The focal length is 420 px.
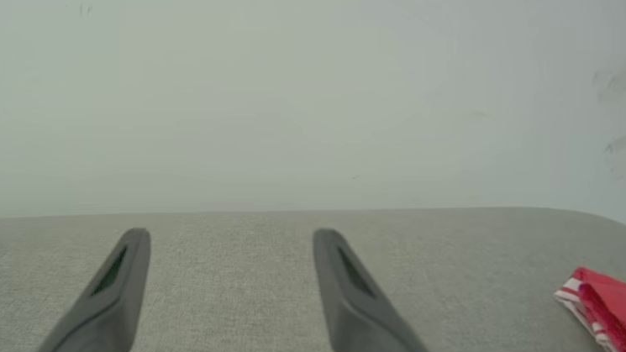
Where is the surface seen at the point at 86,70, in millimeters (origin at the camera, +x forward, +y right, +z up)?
(589, -343, 165)

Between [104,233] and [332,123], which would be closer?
[104,233]

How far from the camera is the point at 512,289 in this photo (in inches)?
14.09

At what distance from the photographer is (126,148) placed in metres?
0.634

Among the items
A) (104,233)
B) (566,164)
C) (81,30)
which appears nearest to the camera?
(104,233)

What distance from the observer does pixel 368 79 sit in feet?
2.045

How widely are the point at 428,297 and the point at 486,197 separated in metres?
0.400

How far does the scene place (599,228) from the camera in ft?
1.574

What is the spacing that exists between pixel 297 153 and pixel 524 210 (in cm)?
30.3

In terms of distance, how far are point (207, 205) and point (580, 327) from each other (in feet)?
1.677

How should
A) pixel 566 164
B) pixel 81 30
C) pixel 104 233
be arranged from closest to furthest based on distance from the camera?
pixel 104 233 → pixel 81 30 → pixel 566 164

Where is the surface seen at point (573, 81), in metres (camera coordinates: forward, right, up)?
(0.642, 0.343, 0.124)

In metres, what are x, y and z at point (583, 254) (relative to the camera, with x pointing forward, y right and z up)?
(0.422, 0.243, -0.073)

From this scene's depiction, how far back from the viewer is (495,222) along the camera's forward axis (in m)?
0.483

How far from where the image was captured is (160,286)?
0.330 m

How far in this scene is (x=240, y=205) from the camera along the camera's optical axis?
0.679m

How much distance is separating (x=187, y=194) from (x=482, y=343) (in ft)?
1.630

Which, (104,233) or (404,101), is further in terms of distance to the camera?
(404,101)

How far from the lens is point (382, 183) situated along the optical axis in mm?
678

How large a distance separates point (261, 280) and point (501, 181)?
473mm

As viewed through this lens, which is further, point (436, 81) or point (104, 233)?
point (436, 81)

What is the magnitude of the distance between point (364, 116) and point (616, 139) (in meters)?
0.354

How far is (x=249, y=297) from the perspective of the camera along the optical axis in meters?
0.322
